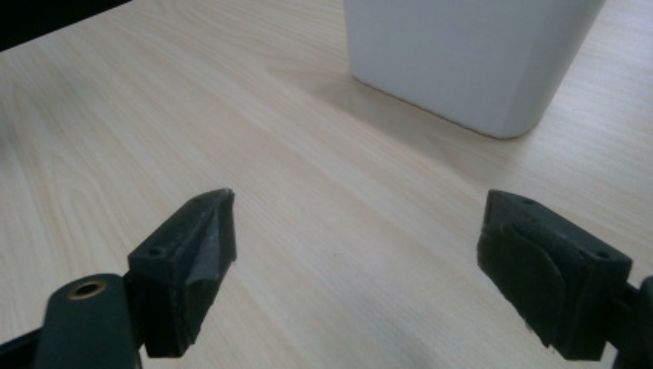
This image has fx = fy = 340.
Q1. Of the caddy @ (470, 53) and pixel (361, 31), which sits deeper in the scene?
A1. pixel (361, 31)

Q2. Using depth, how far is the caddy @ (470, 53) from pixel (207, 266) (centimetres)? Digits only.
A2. 18.1

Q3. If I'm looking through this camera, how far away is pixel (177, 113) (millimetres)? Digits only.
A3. 272

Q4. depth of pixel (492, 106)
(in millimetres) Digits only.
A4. 201

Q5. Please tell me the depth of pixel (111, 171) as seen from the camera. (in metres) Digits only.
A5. 0.237

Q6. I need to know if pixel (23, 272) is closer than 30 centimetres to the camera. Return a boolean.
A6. true

